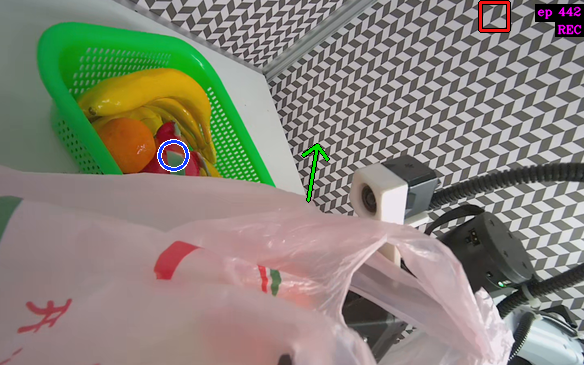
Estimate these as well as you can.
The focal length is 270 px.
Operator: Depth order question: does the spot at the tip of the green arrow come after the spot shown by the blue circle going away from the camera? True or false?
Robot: True
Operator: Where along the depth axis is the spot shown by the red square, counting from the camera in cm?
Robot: 65.6
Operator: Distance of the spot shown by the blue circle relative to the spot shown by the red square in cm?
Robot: 74.2
